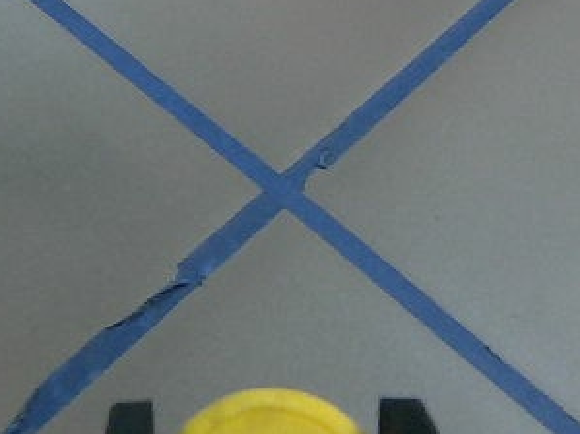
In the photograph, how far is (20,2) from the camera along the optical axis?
34.1 centimetres

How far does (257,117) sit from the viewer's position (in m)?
0.342

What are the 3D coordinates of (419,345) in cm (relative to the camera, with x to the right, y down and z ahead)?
(4.2, 4.2, 30.8)

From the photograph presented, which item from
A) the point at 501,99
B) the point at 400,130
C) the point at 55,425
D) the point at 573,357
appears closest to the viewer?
the point at 55,425

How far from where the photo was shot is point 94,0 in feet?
1.155

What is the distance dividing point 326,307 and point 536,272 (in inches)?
3.28

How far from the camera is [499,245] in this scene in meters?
0.340

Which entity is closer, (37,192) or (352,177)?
(37,192)

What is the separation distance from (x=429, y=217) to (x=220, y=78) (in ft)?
0.311

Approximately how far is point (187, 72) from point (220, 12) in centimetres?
3.8

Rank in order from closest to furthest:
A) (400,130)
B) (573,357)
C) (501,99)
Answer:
(573,357)
(400,130)
(501,99)

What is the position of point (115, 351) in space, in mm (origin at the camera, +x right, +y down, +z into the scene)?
(-53, 41, 277)

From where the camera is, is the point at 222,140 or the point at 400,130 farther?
the point at 400,130

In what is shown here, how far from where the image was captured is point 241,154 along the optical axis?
0.331 metres

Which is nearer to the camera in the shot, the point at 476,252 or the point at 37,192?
the point at 37,192

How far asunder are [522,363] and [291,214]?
0.299 feet

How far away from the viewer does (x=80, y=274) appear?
287 millimetres

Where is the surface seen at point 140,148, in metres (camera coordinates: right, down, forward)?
(-0.053, -0.024, 0.320)

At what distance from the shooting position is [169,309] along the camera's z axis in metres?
0.289

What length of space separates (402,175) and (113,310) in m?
0.124

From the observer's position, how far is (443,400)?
11.81 inches

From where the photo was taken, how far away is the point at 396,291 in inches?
12.46
